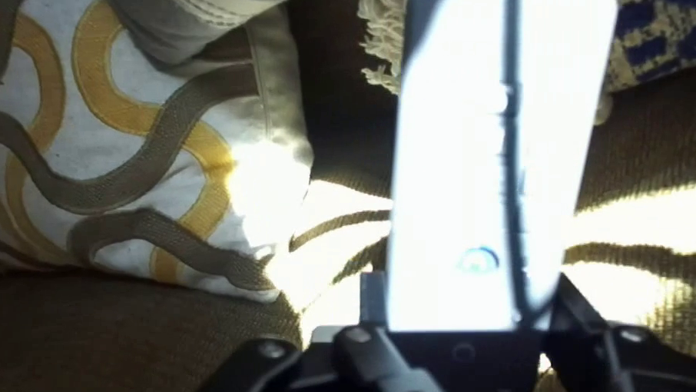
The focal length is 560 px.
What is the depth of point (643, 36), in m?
0.25
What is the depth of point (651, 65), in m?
0.26
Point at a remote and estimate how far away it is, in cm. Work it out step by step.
Pixel: (459, 162)
Opposite edges: (395, 147), (584, 166)
Span in pixels = sqrt((584 - 395)^2 + (166 - 147)^2) = 190 px
Actual span: about 4.6 cm
Depth = focal length * actual span / span in pixels = 560 * 4.6 / 190 = 13.6 cm
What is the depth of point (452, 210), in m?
0.14
